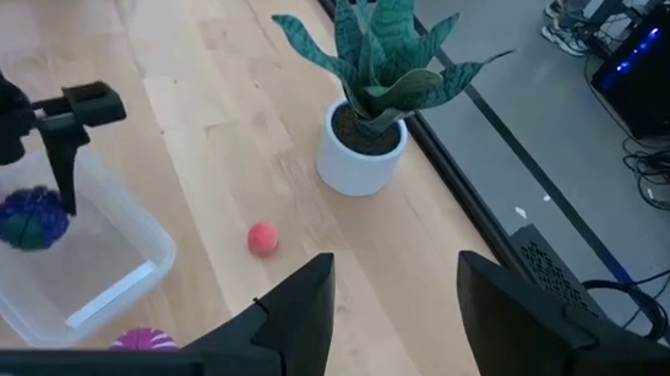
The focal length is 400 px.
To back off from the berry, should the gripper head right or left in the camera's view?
right

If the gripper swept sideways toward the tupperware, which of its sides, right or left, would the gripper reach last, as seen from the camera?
left

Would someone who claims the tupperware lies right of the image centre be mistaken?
yes

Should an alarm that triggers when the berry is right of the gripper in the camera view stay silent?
yes

